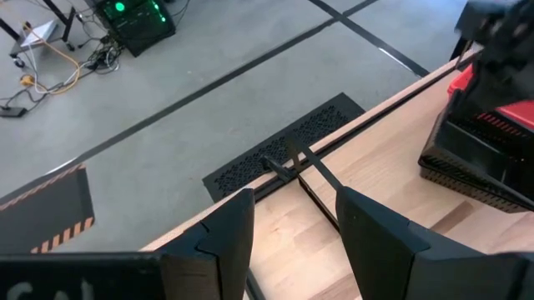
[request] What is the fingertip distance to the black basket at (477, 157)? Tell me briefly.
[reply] 17.6 inches away.
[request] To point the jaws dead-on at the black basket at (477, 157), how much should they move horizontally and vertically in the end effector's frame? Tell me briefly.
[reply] The gripper should go 12.5 inches right and 3.8 inches down.
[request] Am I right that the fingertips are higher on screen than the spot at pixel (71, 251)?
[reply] Yes.
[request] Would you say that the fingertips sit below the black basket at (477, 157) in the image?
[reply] Yes.
